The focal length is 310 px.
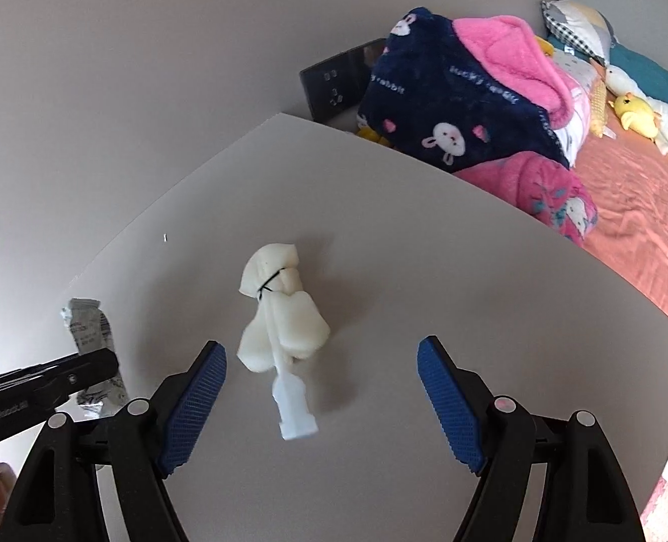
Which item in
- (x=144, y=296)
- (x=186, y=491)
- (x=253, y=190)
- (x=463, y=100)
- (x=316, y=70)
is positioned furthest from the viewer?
(x=316, y=70)

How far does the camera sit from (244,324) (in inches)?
7.36

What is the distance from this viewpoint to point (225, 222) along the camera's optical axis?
0.245 m

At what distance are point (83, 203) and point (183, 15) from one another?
8.33 inches

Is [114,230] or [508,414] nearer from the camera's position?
[508,414]

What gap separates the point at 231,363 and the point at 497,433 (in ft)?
0.498

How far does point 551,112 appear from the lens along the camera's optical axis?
252 mm

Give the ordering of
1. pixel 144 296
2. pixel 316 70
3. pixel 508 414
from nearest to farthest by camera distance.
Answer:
pixel 508 414
pixel 144 296
pixel 316 70

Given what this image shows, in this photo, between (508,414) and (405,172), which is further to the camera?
(405,172)

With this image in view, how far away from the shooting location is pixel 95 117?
19.3cm

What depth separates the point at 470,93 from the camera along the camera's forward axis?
27.8 cm

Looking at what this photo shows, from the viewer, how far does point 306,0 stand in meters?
0.261

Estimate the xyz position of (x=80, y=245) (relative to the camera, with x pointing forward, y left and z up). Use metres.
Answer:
(0.245, 0.267, 0.026)

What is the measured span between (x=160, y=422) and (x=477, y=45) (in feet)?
1.375

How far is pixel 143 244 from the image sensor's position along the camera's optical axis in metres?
0.254

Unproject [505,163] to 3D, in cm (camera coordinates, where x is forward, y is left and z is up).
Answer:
(26.2, -17.3, 10.7)

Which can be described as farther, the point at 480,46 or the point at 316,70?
the point at 316,70

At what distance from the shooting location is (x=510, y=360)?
143mm

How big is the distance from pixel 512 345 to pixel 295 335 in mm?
118

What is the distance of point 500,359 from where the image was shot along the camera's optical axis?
0.145m

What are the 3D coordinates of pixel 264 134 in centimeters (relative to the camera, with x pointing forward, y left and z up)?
(31.5, 7.6, 15.2)

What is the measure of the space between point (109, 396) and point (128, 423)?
5.03 inches

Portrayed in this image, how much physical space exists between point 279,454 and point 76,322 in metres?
0.152
